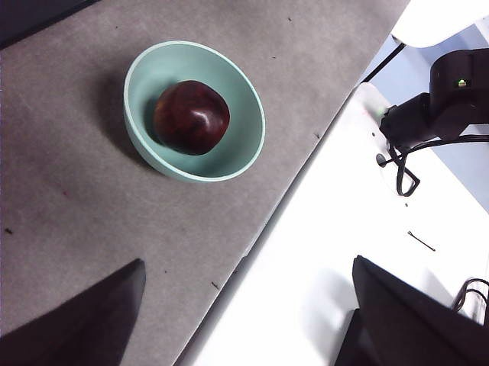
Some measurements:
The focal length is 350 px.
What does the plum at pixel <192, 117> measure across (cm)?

approx. 5.9 centimeters

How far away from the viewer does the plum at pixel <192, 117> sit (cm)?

approx. 27.1 centimeters

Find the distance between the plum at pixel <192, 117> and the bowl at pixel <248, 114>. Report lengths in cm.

approx. 6.5 centimeters

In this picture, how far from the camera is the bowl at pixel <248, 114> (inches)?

approx. 12.5 inches

